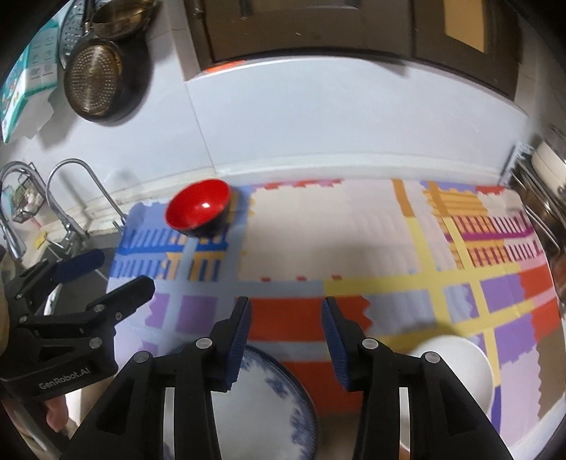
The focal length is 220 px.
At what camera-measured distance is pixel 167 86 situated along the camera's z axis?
9.71 inches

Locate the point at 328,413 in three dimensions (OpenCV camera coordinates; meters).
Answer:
(0.045, 0.183, 0.179)

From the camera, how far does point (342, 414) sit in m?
0.176

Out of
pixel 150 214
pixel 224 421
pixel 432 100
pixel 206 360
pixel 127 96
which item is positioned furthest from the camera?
pixel 150 214

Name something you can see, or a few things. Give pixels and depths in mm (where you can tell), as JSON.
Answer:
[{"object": "white bowl", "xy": [459, 368]}, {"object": "plate", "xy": [261, 400], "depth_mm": 187}, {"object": "mat", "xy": [354, 226], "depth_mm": 328}]

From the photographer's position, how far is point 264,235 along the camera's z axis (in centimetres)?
33.9

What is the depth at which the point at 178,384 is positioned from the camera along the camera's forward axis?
0.052 meters

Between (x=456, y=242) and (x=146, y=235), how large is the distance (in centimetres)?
57.8

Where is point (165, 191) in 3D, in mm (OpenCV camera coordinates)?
(-264, -114, 412)

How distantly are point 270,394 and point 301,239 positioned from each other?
0.217 m

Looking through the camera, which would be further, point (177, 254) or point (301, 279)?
point (177, 254)

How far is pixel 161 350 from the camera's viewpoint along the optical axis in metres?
0.237

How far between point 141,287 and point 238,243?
21.6 cm

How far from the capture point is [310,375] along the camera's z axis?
8.26 inches

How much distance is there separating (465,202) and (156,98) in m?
0.615

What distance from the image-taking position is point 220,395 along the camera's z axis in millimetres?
199

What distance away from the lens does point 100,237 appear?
0.427 m

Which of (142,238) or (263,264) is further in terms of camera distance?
(142,238)
